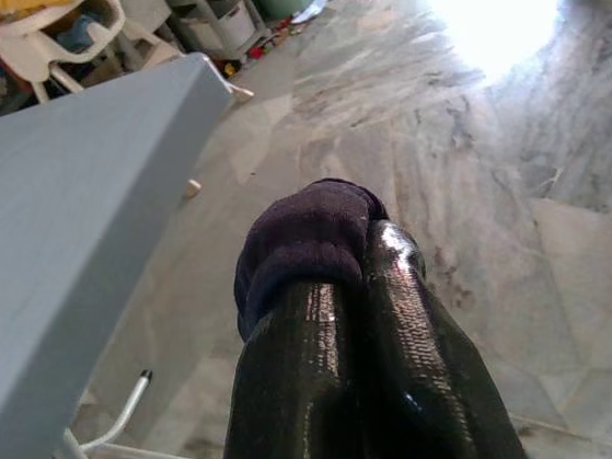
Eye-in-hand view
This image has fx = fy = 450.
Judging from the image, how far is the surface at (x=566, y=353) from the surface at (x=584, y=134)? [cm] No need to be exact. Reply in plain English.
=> Around 58 centimeters, point to point.
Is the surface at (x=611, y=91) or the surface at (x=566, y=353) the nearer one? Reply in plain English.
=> The surface at (x=566, y=353) sits closer.
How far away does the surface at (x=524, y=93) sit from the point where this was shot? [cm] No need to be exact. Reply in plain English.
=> The surface at (x=524, y=93) sits about 124 centimeters away.
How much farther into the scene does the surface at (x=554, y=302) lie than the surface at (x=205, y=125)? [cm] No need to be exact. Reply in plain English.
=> Approximately 46 centimeters.
